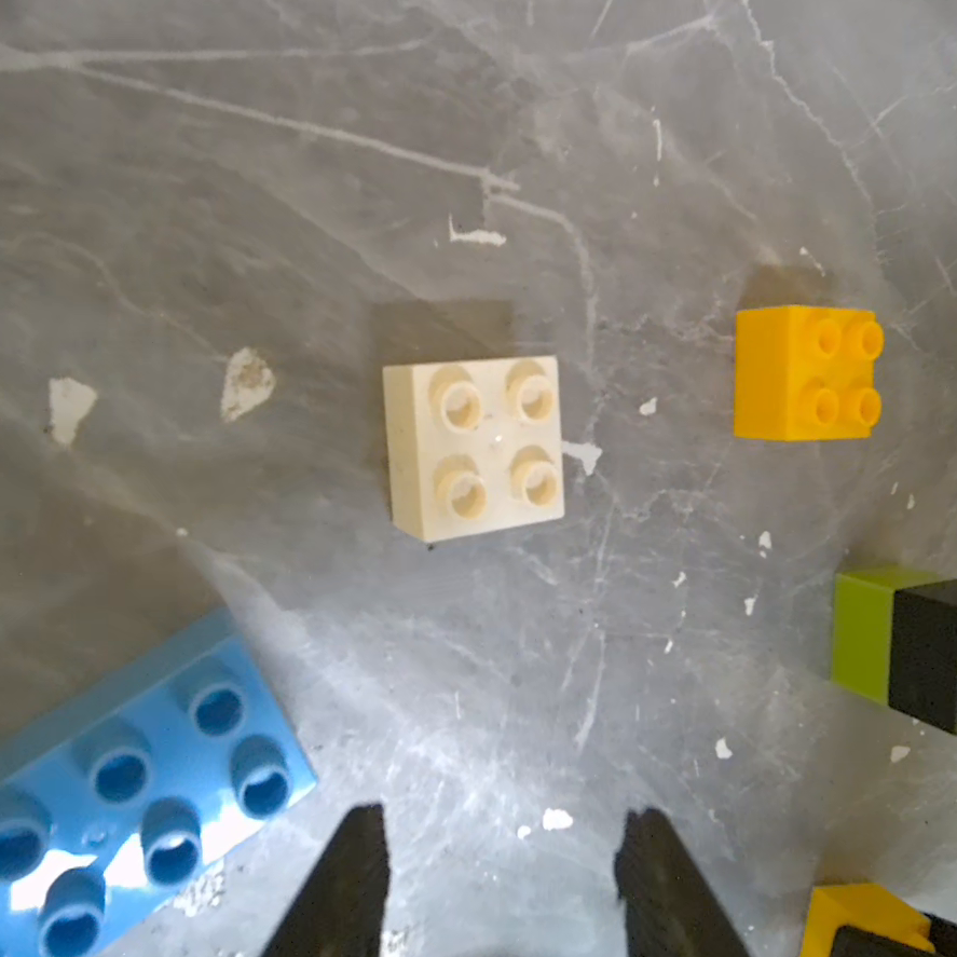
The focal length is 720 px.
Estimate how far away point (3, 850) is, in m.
0.109
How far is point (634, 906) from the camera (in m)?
0.087
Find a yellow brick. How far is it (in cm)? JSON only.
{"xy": [807, 354], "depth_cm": 17.7}
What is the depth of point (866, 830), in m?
0.232
